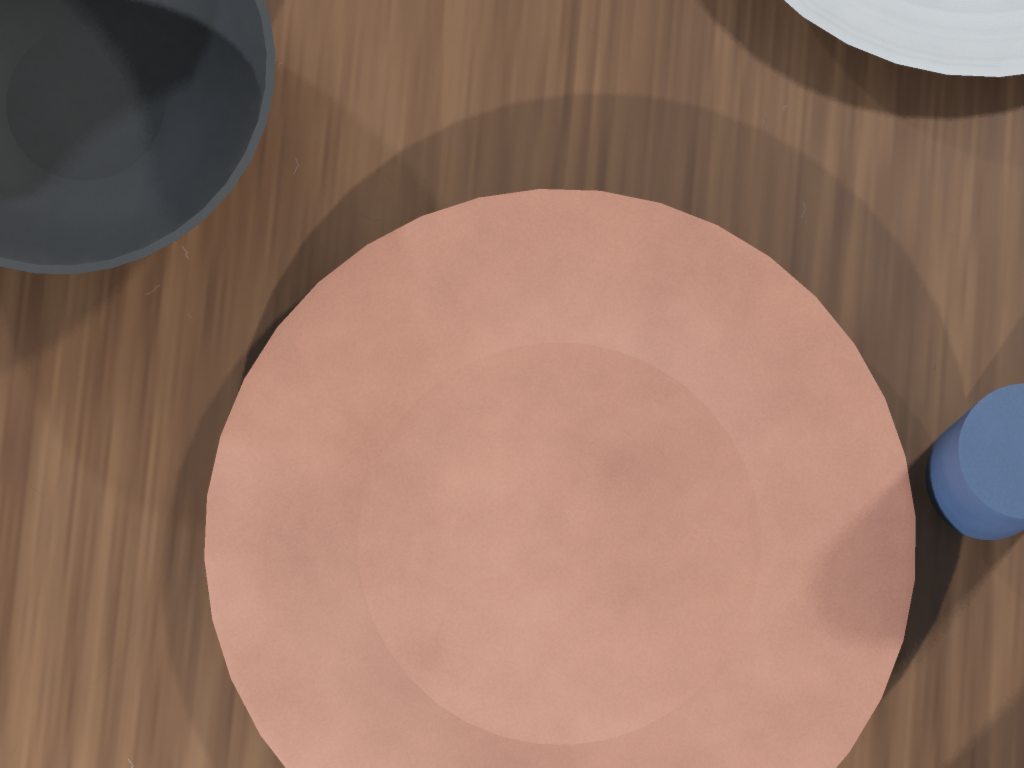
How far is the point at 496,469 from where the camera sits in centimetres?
102.0

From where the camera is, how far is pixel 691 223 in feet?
3.337

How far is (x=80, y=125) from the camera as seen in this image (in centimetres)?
103.8

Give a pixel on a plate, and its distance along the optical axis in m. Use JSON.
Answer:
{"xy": [560, 503], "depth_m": 1.018}

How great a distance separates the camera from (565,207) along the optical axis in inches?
40.12

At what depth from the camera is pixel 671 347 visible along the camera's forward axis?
102.3cm

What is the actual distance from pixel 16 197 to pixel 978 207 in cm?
34.0

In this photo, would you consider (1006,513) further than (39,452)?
No

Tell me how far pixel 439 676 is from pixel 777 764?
0.120m

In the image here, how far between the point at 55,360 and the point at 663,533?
0.730 ft

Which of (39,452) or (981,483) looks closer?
(981,483)

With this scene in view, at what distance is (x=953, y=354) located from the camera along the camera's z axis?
1.030 meters

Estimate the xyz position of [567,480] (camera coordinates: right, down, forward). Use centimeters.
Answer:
(1.9, 3.4, 102.0)

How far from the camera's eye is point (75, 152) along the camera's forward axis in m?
1.036

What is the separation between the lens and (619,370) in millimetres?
1025

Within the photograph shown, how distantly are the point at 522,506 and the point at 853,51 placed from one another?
7.97 inches

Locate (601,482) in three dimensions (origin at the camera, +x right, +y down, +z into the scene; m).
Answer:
(0.031, 0.034, 1.019)
